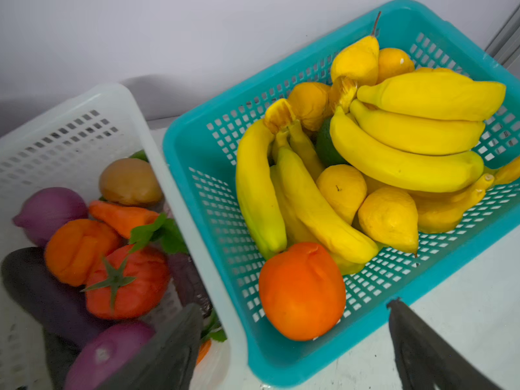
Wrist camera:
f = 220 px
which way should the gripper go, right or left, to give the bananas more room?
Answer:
Left
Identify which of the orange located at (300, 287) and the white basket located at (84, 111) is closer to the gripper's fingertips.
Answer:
The orange
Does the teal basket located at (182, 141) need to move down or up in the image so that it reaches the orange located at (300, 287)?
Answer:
Down
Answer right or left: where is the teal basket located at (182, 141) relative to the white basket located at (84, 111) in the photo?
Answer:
Right
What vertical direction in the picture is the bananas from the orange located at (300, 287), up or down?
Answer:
Up
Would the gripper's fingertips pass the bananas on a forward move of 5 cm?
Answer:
No
